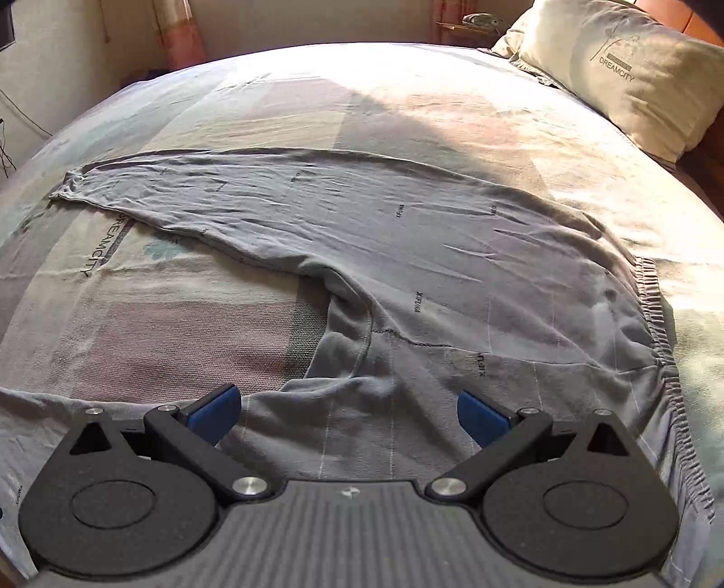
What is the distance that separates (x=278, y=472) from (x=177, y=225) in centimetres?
25.3

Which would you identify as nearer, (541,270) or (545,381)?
(545,381)

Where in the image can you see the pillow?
[624,77]

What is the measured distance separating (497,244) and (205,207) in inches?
10.82

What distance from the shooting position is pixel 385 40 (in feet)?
5.640

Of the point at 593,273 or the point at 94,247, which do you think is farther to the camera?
the point at 94,247

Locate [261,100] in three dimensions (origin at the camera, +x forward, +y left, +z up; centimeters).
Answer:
(51.4, 16.3, 38.4)

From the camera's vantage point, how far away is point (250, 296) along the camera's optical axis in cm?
23.6

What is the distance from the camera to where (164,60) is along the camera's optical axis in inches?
66.60

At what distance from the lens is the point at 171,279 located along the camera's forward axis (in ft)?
0.825

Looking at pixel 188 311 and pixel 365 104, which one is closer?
pixel 188 311

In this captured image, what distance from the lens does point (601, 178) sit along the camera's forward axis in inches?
12.95

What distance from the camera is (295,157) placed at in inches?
13.79

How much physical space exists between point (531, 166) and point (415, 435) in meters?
0.341

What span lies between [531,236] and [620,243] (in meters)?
0.097

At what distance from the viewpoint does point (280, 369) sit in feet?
0.643

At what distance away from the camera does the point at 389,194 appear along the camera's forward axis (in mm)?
294

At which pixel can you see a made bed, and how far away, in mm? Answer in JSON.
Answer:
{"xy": [407, 112], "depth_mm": 425}

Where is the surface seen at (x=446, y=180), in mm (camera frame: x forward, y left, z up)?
(307, -95, 128)
